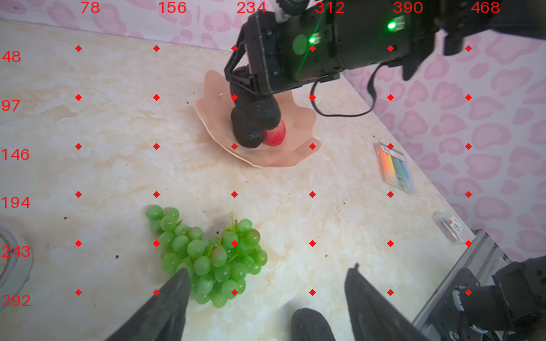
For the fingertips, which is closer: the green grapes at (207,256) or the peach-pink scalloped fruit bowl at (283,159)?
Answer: the green grapes
